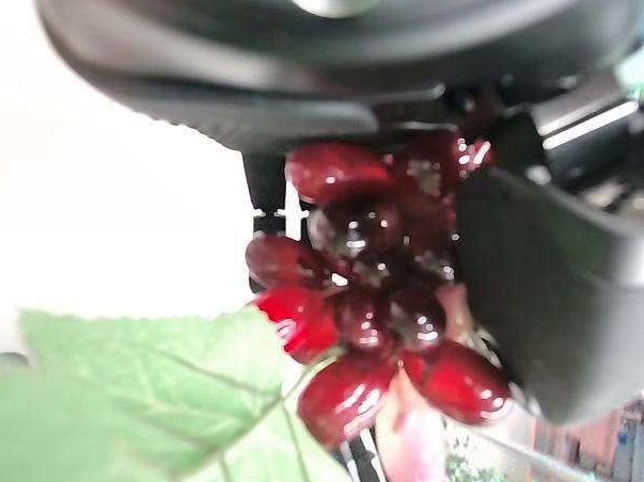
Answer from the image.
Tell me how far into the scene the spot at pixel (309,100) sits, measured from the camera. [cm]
It's 5.8 cm away.
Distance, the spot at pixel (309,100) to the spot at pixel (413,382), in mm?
About 64 mm apart.
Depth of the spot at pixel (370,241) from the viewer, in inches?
Its depth is about 2.9 in.
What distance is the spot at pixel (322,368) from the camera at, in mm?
It's roughly 79 mm from the lens.
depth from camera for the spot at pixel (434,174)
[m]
Its depth is about 0.071 m.
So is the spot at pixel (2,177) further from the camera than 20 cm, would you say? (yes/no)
yes
